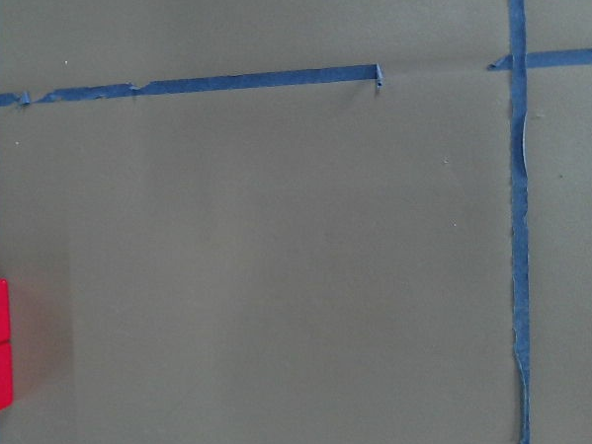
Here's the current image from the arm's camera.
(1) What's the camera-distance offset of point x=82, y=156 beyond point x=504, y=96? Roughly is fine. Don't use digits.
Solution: Forty-seven millimetres.
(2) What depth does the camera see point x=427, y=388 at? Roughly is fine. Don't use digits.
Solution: Three hundred nine millimetres.
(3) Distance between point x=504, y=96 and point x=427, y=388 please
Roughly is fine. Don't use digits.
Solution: Two hundred two millimetres.
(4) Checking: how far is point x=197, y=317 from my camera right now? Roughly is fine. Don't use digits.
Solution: Three hundred thirty-five millimetres.
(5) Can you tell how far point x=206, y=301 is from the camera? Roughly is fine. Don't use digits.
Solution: Three hundred thirty-four millimetres.
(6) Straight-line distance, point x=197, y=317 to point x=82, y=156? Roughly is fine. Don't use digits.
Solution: One hundred fifty-two millimetres.
